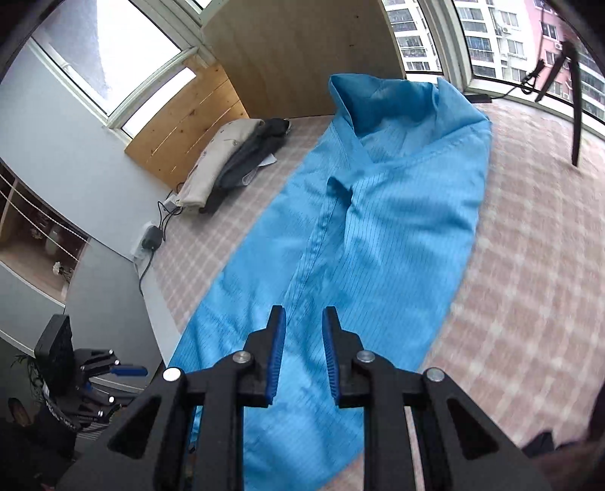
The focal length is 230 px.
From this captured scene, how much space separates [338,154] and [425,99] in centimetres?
17.4

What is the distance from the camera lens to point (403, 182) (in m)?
0.225

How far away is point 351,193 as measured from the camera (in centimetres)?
24.5

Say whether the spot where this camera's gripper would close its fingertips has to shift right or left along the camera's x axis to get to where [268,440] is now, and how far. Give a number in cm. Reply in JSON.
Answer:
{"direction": "left", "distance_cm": 3.6}

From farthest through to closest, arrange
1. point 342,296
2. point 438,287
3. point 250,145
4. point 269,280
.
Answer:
point 250,145, point 269,280, point 342,296, point 438,287

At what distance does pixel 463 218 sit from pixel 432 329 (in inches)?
4.26

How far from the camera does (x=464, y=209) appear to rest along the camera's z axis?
0.608ft

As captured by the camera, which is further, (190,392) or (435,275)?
(435,275)

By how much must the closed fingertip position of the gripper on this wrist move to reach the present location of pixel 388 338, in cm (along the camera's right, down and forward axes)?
(7.5, 4.0, 5.8)

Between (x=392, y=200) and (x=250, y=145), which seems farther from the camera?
(x=250, y=145)

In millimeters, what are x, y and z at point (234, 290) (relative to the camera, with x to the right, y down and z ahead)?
(-95, 53, 311)

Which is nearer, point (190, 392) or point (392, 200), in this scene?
point (190, 392)

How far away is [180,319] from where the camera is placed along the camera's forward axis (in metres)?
0.379

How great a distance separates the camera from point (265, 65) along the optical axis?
1.444 feet

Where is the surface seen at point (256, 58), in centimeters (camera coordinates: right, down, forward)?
(-11.7, -49.6, 43.2)

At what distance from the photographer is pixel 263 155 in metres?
0.472

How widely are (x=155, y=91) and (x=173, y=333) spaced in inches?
29.10

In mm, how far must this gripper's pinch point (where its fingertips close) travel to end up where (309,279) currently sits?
127

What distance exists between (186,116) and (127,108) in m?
0.216

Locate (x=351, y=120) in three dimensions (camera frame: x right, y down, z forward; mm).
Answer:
(81, -220, 337)

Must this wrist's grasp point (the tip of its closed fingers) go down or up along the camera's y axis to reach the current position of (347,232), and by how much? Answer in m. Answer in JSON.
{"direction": "up", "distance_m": 0.057}

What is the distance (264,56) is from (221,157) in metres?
0.289

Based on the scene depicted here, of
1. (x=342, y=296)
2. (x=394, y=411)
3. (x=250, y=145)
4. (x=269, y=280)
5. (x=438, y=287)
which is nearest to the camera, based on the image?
(x=394, y=411)

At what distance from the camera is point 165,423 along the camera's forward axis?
4.3 cm

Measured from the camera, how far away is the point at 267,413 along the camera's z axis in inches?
7.61

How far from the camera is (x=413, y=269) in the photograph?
199 mm

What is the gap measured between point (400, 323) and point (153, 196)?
0.764 m
